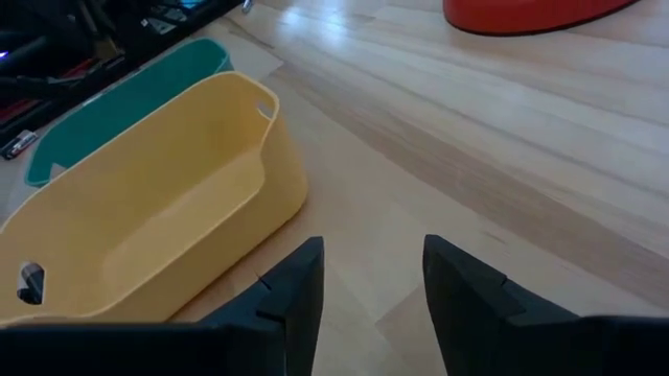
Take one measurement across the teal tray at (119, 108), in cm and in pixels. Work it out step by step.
Physical size ≈ 15.6 cm
Edge pixels: (29, 165), (221, 47)
Size in pixels = √((221 − 29)² + (165 − 47)²) = 225 px
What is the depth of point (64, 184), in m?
0.20
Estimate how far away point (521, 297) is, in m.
0.07
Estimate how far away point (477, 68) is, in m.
0.23
